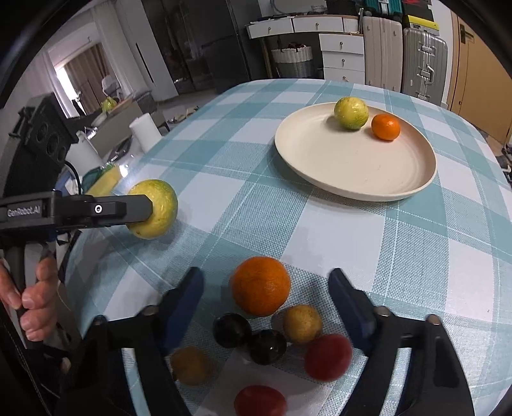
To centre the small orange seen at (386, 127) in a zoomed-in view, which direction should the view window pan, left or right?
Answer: right
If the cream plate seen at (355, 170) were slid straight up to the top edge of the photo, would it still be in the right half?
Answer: yes
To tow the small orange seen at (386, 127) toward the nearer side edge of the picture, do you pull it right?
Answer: yes
